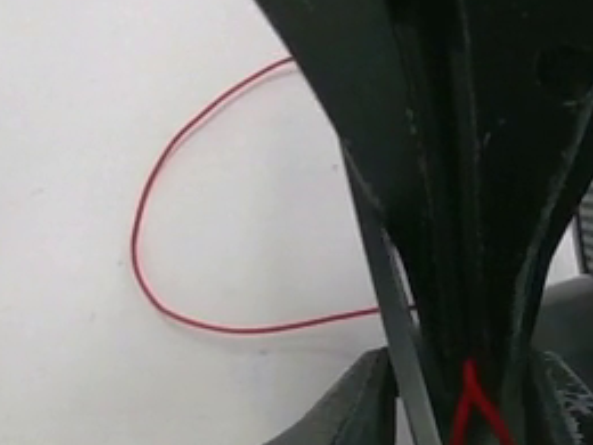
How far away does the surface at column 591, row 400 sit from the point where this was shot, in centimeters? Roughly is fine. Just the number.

11

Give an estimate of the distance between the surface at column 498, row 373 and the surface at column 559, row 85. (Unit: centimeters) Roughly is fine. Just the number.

7

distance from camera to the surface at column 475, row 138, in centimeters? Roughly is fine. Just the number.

11

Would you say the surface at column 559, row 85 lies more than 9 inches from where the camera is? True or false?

False.

